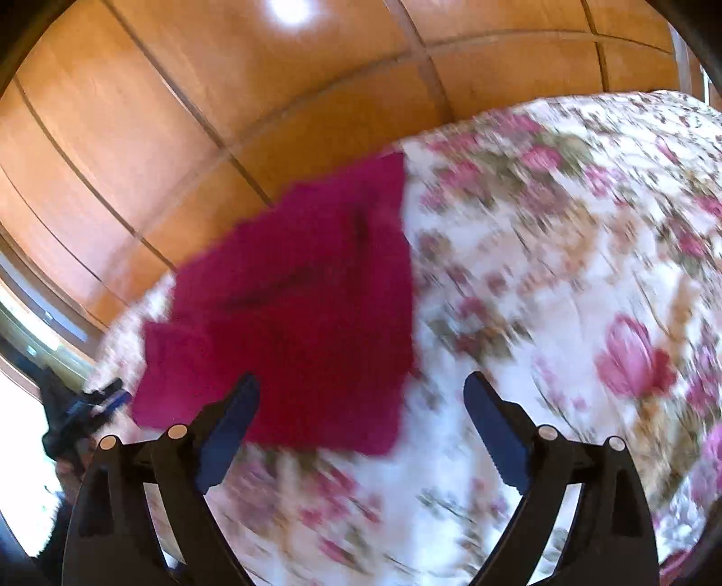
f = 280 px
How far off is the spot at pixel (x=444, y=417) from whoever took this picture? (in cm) Maybe 15.2 centimetres.
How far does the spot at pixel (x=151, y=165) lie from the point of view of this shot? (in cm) The camera is 41.3 centimetres from the spot at pixel (x=151, y=165).
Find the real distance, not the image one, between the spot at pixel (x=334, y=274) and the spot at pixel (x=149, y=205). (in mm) approx 572 millimetres
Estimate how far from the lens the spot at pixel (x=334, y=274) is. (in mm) Looks like 247 millimetres.
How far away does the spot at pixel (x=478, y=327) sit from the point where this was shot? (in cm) Looks like 17.5 centimetres.
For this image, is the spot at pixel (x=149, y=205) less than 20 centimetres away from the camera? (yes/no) No
